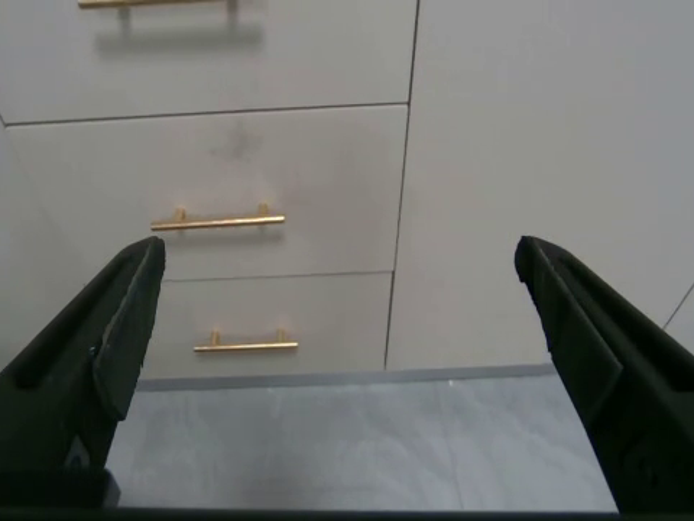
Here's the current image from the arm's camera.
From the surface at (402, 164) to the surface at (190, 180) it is 0.223 metres.
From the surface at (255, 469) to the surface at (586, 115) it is 0.621 metres.
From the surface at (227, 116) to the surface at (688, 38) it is 0.414 metres.
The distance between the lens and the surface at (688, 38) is 0.433 metres.
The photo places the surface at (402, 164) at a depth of 0.496 metres.
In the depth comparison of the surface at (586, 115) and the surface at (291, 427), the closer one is the surface at (586, 115).
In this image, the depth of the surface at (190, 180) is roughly 0.488 metres.
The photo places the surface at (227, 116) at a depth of 0.442 metres.
